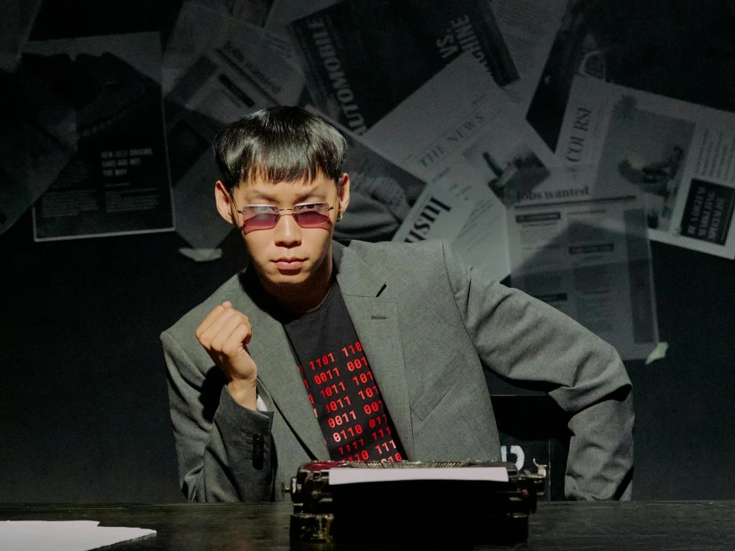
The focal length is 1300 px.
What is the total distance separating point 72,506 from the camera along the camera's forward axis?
183 centimetres

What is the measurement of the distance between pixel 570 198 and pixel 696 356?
40 centimetres

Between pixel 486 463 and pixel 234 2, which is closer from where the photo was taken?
pixel 486 463

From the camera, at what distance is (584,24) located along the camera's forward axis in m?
2.49

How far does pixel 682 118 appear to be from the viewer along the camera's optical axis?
8.21 ft

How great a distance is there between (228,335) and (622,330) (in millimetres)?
924

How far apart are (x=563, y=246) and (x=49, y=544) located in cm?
130

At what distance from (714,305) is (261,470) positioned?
1.03 meters

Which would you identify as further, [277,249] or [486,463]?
[277,249]

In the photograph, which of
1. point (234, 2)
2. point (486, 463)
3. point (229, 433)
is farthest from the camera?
point (234, 2)

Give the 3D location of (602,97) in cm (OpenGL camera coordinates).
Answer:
(46, 35, -251)

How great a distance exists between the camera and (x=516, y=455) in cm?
219

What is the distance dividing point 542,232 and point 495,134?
21 centimetres

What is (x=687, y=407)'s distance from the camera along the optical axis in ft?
8.32

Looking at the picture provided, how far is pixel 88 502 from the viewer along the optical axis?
216 cm

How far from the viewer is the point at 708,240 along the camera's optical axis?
253 centimetres

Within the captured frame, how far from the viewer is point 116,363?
8.56 feet

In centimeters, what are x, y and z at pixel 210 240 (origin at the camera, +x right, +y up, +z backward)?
(-31, 7, -257)

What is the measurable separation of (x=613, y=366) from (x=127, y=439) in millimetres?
1026

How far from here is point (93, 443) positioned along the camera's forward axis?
2.62m

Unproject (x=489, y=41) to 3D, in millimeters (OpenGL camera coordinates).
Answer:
(237, 454, -2504)

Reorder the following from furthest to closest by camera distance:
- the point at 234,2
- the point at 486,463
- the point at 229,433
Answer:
the point at 234,2 → the point at 229,433 → the point at 486,463
